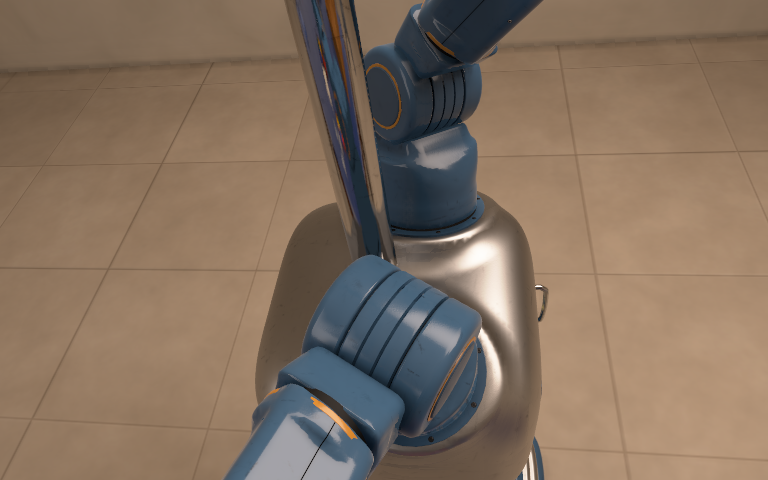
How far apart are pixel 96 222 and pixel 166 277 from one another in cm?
50.0

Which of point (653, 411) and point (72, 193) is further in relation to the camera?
point (72, 193)

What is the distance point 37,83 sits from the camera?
3176 millimetres

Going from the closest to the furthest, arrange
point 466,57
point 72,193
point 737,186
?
point 466,57 → point 737,186 → point 72,193

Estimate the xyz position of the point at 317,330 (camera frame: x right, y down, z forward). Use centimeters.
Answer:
(-5.0, 6.8, 42.9)

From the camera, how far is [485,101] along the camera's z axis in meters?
2.603

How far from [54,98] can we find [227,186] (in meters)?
1.357

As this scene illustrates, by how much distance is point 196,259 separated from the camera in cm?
219.1

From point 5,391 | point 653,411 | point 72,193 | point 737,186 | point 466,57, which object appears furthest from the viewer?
point 72,193

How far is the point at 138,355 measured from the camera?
194.1 cm

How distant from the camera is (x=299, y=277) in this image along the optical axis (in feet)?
2.384

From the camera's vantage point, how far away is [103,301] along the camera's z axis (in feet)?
6.928

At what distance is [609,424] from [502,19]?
140.0 cm

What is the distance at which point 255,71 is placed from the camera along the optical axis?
9.815 ft

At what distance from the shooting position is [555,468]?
1548 millimetres

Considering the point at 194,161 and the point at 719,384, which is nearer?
the point at 719,384

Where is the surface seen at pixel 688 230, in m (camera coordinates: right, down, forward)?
(1.064, -0.033, 2.004)

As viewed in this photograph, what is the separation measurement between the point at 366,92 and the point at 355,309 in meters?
0.187

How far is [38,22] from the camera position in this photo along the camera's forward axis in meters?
3.019

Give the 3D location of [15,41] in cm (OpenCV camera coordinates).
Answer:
(-200.8, -108.2, 312.6)

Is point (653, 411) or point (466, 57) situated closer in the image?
point (466, 57)

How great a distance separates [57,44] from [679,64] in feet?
10.391

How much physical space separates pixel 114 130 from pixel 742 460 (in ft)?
9.284
